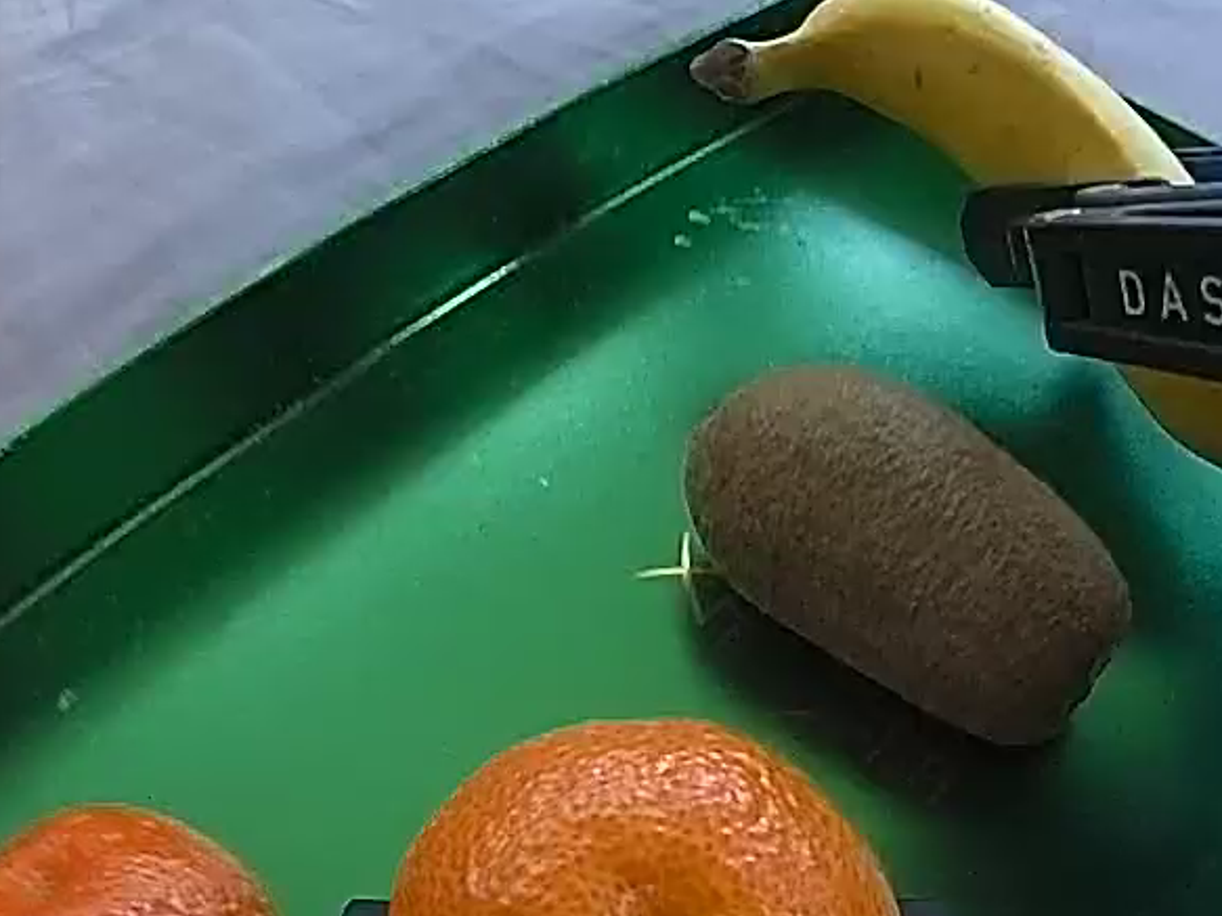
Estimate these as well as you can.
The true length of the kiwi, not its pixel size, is 71 millimetres.
